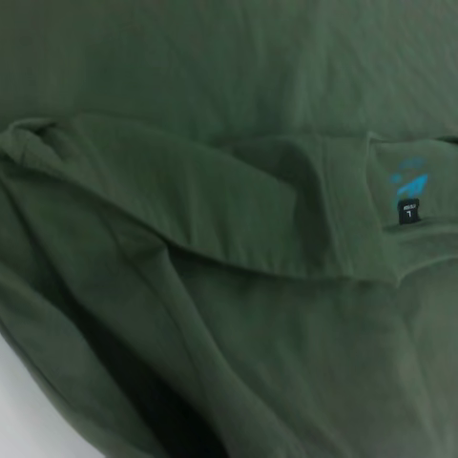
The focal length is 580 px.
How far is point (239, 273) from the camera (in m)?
0.288
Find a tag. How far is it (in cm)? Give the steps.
Location: (409, 212)
Endpoints: (407, 198), (410, 224)
Size in the image = √((410 − 407)² + (224 − 198)²) = 26 px
Real size ≈ 1.6 cm
Depth = focal length × real size / size in the image = 580 × 1.6 / 26 = 35.7 cm
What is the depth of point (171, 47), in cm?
31.1
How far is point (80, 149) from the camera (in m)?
0.258
